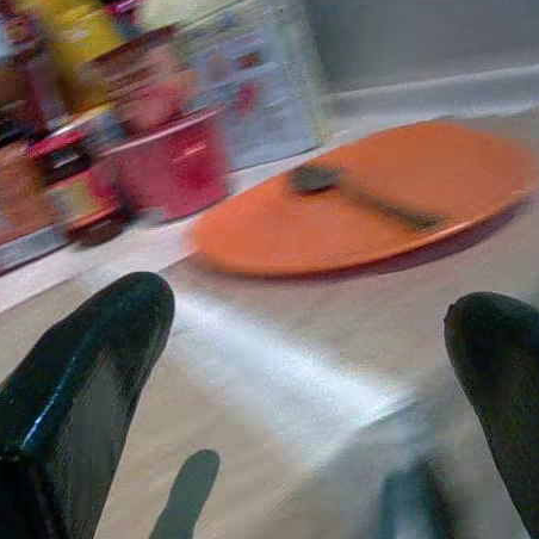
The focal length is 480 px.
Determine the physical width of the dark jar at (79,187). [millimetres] Approximately 57 millimetres.
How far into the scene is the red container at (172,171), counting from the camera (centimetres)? Somewhere near 42.8 centimetres.
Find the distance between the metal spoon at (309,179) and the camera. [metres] Maybe 0.390 metres.
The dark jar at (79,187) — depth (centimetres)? Looks like 44.3 centimetres.
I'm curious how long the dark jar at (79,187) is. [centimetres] It's about 10.5 centimetres long.
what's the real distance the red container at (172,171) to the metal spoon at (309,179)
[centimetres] Estimated: 12.5 centimetres.
